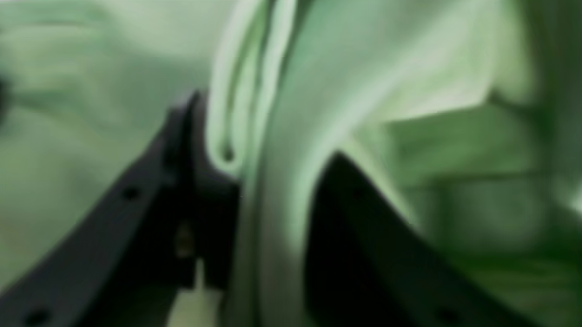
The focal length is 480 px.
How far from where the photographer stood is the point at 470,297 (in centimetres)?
6.5

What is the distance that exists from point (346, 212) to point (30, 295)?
0.048 m

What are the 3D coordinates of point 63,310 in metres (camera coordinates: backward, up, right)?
(-0.057, -0.018, -0.028)

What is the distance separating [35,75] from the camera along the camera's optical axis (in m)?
0.287

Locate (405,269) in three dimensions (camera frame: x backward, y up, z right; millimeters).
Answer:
(-69, -15, 16)

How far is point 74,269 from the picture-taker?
64 millimetres

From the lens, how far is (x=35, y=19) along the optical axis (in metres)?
0.296

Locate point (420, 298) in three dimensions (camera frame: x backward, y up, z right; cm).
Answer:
(-6.4, -1.7, 1.6)

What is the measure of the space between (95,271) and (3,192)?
265 mm

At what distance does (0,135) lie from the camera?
287 mm

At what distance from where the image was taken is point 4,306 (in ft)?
0.186

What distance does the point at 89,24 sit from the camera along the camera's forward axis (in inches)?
11.23

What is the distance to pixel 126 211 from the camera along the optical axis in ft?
0.252

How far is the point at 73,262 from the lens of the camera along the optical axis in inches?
2.57
